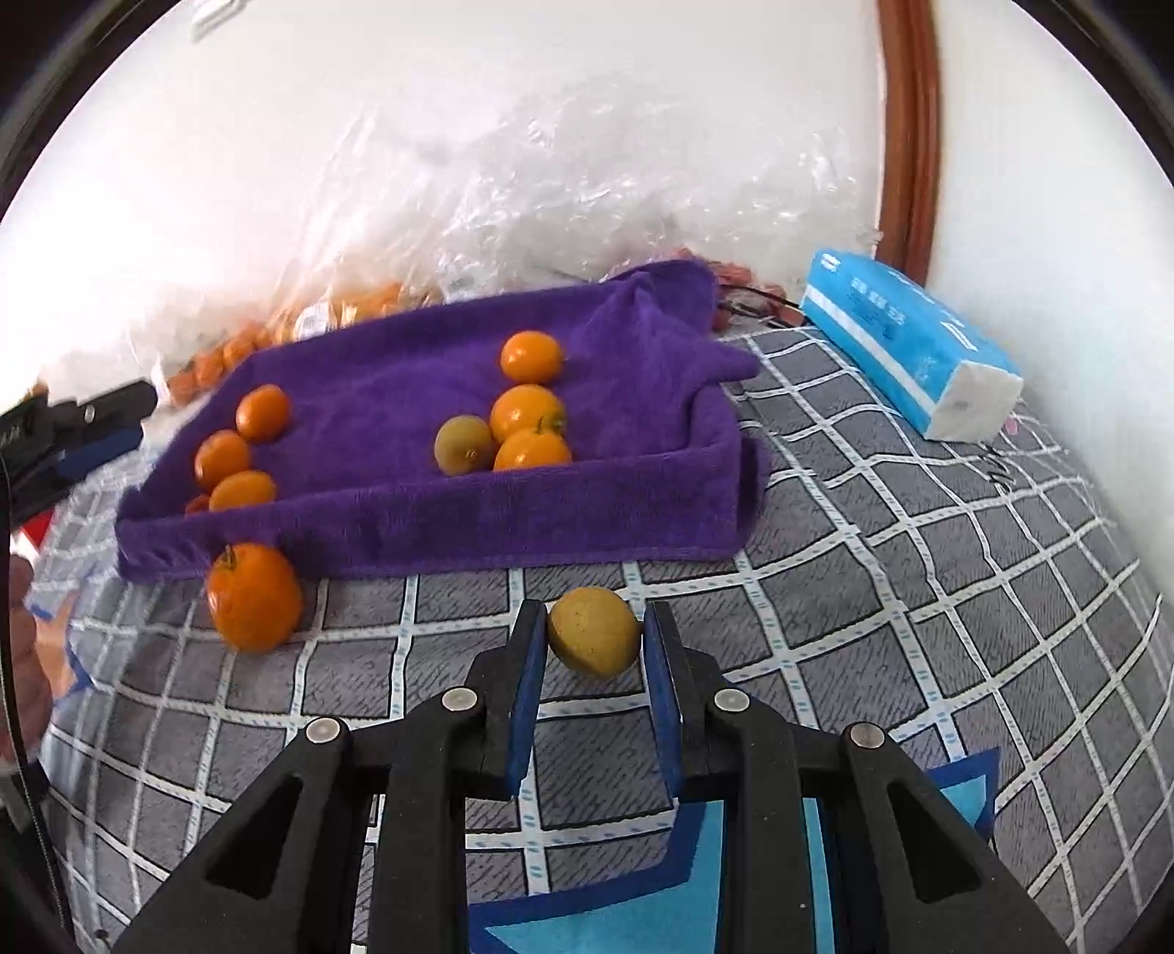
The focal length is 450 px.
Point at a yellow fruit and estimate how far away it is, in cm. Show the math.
Position in the image: (593, 632)
Endpoints: (587, 674), (600, 587)
Apparent span = sqrt((600 - 587)^2 + (674 - 587)^2) = 88 px
Physical span: about 2.3 cm
Distance = focal length * physical span / apparent span = 450 * 2.3 / 88 = 11.8 cm
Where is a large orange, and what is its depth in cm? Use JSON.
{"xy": [254, 595], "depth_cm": 12.8}
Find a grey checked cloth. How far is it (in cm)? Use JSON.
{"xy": [844, 588], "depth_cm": 13.8}
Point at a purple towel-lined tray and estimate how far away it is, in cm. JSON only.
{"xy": [412, 513], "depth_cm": 15.2}
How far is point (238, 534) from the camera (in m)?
0.148
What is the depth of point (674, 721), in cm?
7.4
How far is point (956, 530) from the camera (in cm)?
15.0
